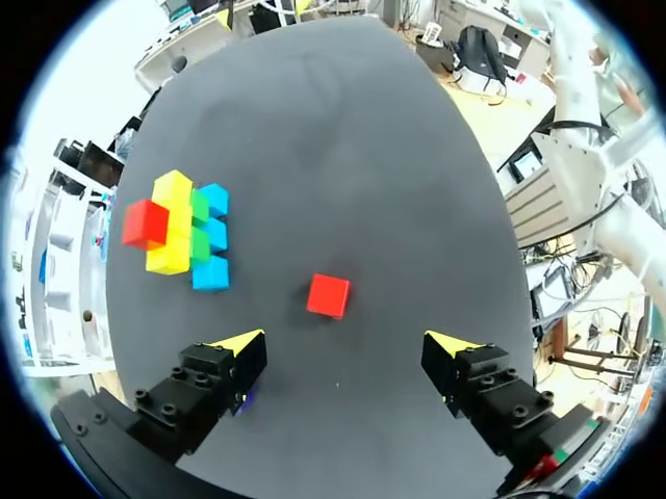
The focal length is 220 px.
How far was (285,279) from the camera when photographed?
212mm

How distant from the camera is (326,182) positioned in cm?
22.9

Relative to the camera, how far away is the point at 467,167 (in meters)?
0.22

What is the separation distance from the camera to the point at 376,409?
17.9 centimetres

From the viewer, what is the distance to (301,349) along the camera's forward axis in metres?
0.20

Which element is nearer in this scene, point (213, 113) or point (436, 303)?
point (436, 303)

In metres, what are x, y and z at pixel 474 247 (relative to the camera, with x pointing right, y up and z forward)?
(0.139, 0.007, 0.204)

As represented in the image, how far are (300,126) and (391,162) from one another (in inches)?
5.13

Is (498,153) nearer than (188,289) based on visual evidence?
No

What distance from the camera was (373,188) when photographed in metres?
0.22

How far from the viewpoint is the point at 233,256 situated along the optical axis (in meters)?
0.22

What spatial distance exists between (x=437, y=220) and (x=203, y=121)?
403 millimetres

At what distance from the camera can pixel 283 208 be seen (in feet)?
0.74

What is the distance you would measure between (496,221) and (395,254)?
0.13 meters

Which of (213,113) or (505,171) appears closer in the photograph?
(213,113)

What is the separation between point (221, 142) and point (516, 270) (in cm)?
42.7

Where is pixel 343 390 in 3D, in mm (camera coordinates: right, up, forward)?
(1, -134, 186)

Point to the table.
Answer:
(343,125)
